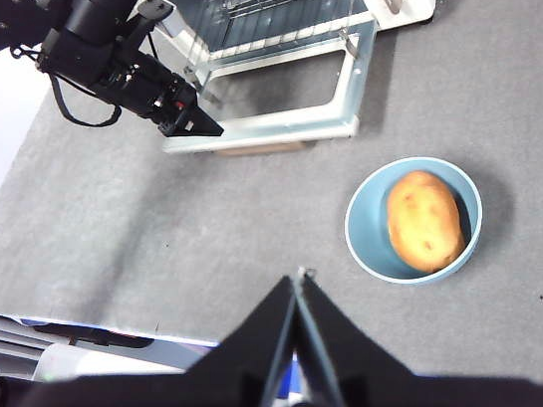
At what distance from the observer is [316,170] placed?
0.54 meters

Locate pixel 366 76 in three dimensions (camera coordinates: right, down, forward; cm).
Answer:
(10.8, -14.6, 50.8)

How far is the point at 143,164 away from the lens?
72.3 centimetres

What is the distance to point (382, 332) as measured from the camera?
41.4cm

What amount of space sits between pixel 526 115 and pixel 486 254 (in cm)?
14.6

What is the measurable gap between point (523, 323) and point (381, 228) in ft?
0.48

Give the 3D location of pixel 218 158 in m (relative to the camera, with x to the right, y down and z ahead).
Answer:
(-0.074, -0.063, 0.637)

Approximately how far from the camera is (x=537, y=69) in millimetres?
439

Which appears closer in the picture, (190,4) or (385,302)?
(385,302)

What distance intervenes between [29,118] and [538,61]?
1.04 metres

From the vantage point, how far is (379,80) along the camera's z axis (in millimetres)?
542

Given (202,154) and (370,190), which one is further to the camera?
(202,154)

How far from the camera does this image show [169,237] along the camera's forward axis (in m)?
0.62

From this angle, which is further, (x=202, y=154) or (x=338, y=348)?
(x=202, y=154)

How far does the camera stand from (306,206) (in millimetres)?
521

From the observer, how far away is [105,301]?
63.3 centimetres

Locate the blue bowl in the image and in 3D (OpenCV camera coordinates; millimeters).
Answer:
(413, 219), at (122, 14, 380)

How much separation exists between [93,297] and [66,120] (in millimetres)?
432
